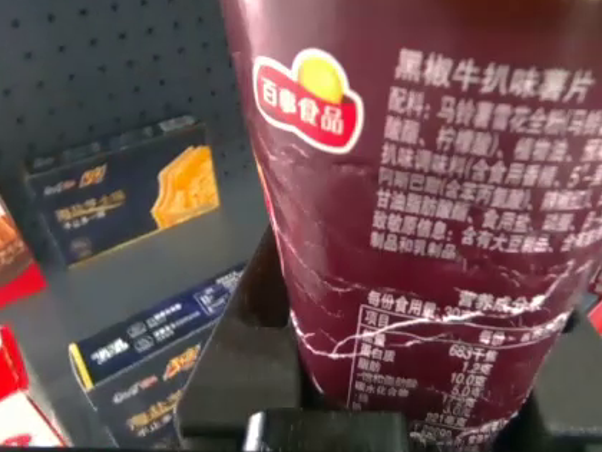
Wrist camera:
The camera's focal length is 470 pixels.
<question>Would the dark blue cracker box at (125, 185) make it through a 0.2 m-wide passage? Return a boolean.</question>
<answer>true</answer>
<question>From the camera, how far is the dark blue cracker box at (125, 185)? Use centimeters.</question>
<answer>about 44.2 cm</answer>
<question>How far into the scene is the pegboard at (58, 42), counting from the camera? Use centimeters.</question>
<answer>about 37.9 cm</answer>
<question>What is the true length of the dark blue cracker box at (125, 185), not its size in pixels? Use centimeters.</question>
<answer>about 16.3 cm</answer>
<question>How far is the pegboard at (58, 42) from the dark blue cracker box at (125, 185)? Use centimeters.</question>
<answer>about 13.1 cm</answer>
